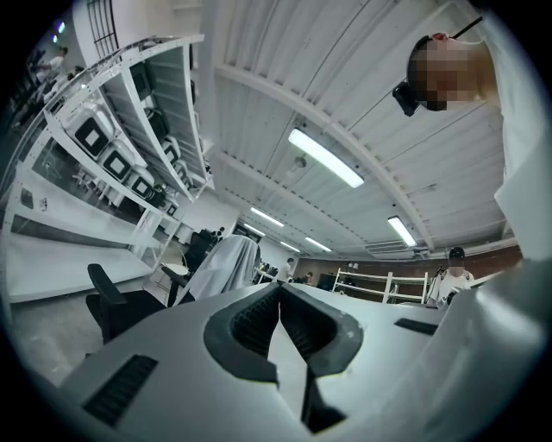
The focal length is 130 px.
How big is the depth gap between the point at (370,218) and the point at (279,152) in metres? Number only.
0.45
How big is the depth gap between the point at (336,289) and the grey garment at (226,263) in metres? Number only.
3.65
How big is the depth gap between the point at (272,192) and the point at (357,152) in metres? Number only.
2.07
If I'm looking through this camera, how far away is the point at (363,122) in metres? Number only.
1.19
Depth to the point at (180,161), please. Measure in metres. Number only.
1.31
